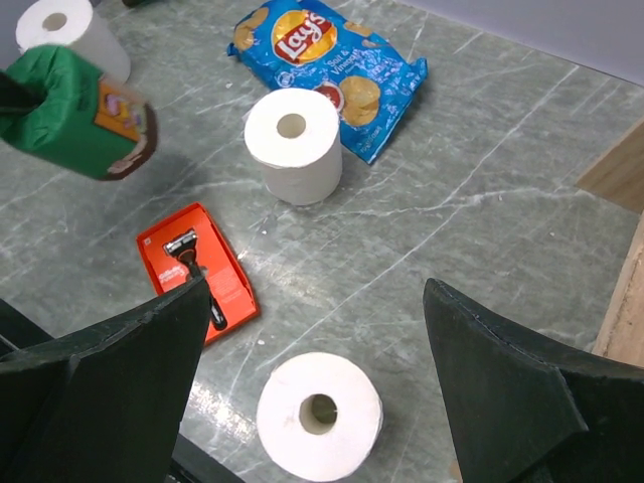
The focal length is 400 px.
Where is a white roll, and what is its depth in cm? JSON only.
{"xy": [316, 448], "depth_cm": 34.3}
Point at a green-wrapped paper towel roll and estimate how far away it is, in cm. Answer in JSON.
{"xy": [93, 128], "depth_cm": 39.6}
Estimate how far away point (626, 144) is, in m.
0.418
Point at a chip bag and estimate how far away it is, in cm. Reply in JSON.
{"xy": [296, 44], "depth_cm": 57.9}
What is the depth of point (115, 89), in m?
0.420
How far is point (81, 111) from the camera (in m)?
0.381
